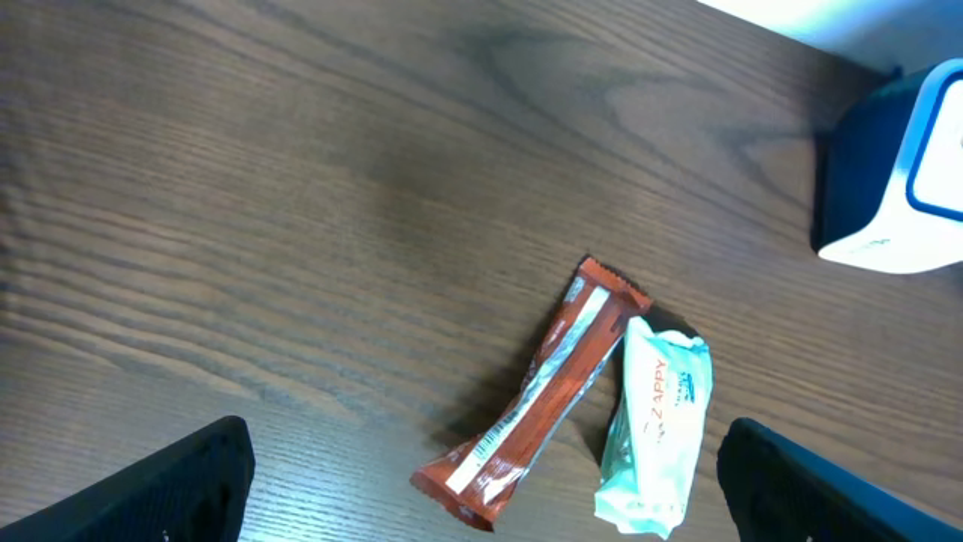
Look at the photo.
Q: To stack the packet at (653, 443) on top of the orange snack bar, which way across the picture must the packet at (653, 443) be moved, left or right?
A: left
Q: To make the orange snack bar bump the packet at (653, 443) by a sideways shove, should the shove go leftward or rightward, as the camera sees it?
A: rightward
